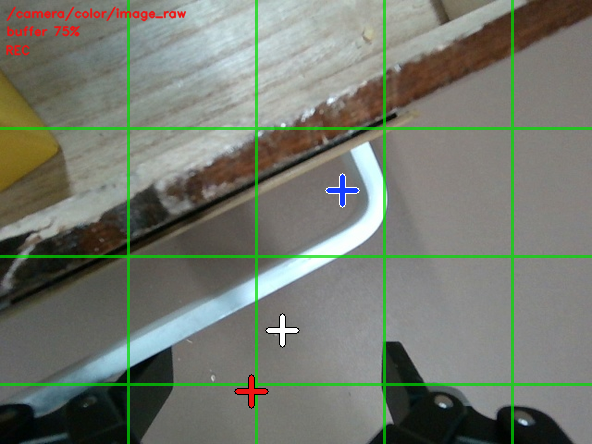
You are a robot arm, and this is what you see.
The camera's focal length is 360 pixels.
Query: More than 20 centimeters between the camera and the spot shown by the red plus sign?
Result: yes
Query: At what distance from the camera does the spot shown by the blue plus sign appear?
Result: about 27.5 centimeters
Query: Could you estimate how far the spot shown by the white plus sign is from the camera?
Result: about 27.0 centimeters
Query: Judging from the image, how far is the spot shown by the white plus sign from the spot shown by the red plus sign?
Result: about 5.0 centimeters
